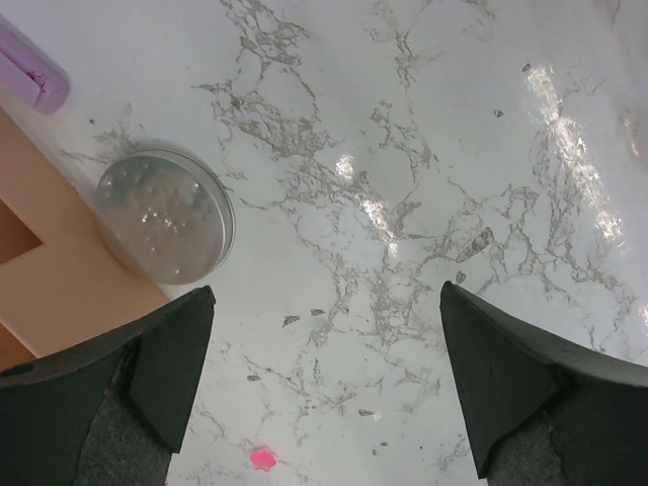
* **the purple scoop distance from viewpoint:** 20.8 centimeters
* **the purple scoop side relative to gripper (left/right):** left
